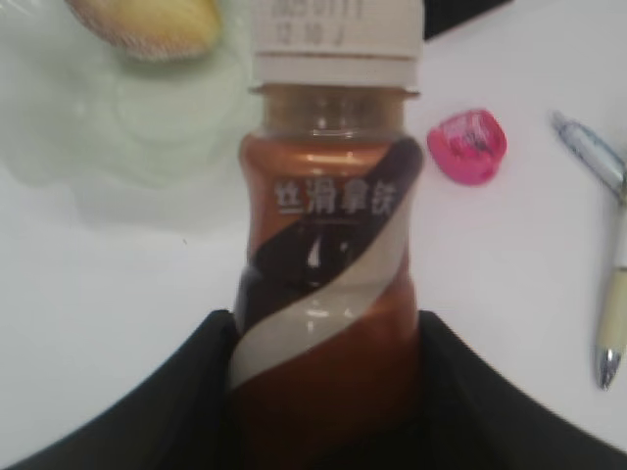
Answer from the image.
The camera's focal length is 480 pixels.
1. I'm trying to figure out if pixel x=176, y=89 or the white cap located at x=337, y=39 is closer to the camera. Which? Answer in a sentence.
That's the white cap located at x=337, y=39.
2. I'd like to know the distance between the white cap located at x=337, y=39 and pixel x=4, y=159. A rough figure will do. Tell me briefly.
Straight line: 32 cm.
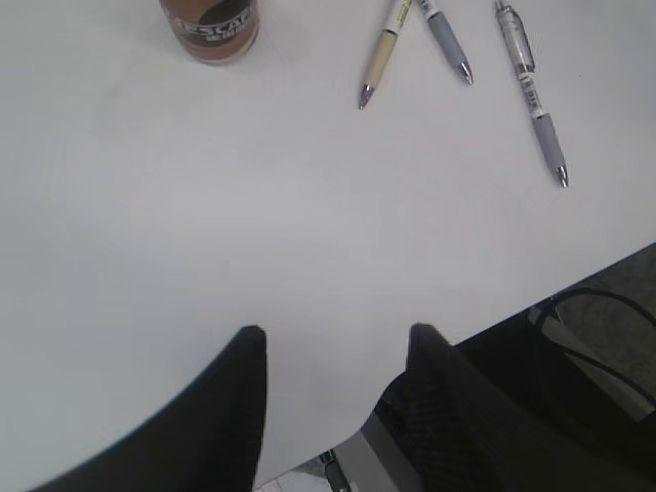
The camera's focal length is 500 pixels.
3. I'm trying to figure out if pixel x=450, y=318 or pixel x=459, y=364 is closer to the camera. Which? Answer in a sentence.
That's pixel x=459, y=364.
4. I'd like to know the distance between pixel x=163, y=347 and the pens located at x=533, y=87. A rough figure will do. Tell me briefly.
Straight line: 32 cm.
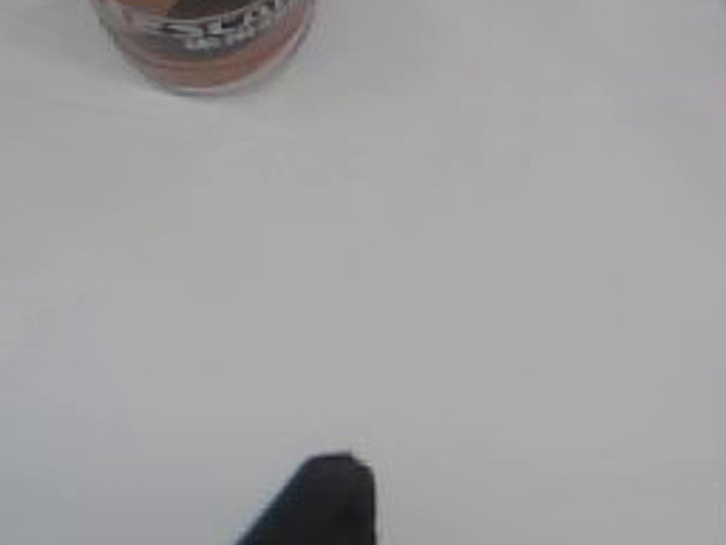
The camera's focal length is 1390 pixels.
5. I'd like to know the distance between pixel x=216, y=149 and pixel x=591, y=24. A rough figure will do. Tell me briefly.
Straight line: 11 cm.
